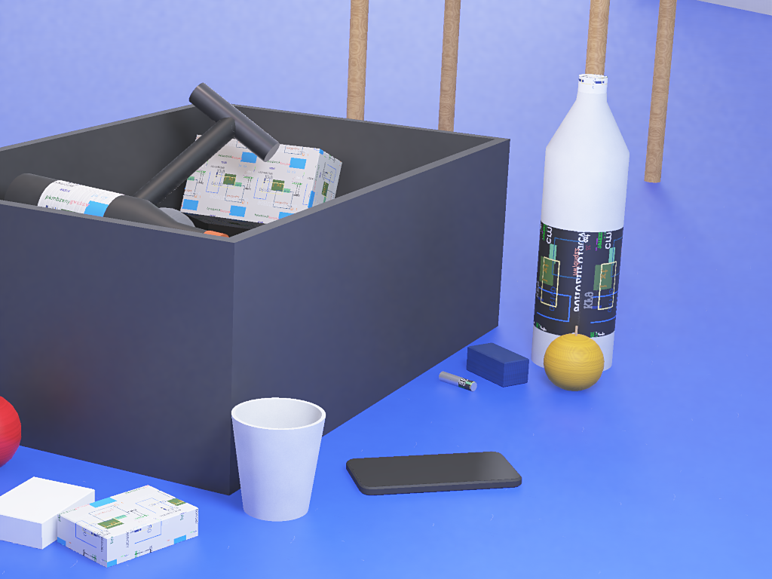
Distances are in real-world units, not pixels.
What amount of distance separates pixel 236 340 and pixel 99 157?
52.5 cm

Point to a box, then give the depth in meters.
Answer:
[259,185], 1.899 meters

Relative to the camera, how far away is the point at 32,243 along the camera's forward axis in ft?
4.698

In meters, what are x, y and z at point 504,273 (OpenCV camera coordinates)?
(0.155, -0.021, 2.157)

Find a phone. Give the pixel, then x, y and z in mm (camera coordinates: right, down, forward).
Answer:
(433, 473), at (41, 160, 1447)

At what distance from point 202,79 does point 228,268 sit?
2.397 m

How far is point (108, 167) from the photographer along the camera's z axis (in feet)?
6.033

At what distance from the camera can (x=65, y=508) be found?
4.272ft

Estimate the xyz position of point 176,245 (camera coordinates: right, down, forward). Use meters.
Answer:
(-0.173, -0.036, 1.366)

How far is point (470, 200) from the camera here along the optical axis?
178.3 centimetres

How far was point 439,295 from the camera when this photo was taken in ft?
5.730

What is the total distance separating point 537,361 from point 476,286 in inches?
4.56

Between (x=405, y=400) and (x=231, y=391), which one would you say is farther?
(x=405, y=400)

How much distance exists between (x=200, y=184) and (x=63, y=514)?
2.336 feet

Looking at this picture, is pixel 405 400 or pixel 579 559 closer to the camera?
pixel 579 559

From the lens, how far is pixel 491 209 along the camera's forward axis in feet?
6.051

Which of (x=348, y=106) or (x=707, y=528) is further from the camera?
(x=348, y=106)

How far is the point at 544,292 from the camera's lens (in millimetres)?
1760

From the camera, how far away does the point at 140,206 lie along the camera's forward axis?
5.095 feet
